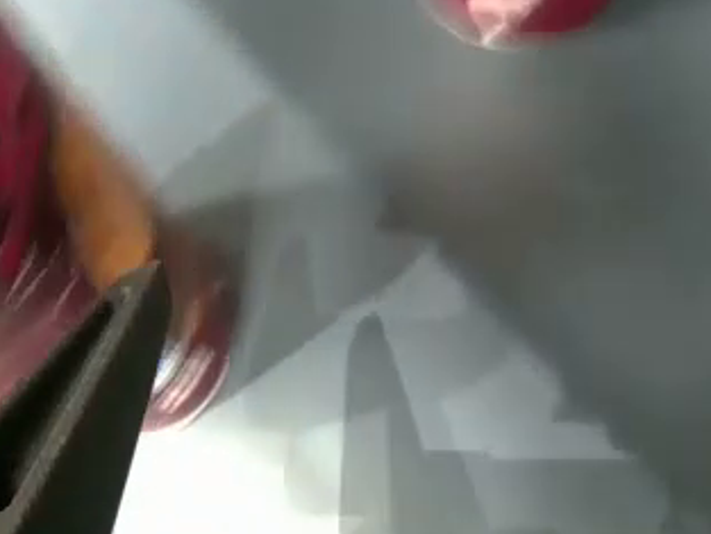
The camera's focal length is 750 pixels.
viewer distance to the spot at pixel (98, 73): 265 mm
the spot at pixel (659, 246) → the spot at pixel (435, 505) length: 109 mm
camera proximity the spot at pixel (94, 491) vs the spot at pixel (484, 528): the spot at pixel (94, 491)
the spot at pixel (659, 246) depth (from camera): 234 mm
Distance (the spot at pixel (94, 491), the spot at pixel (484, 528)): 144 mm
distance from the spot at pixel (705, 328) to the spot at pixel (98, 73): 217 mm
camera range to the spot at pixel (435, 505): 211 mm
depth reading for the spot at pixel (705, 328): 223 mm
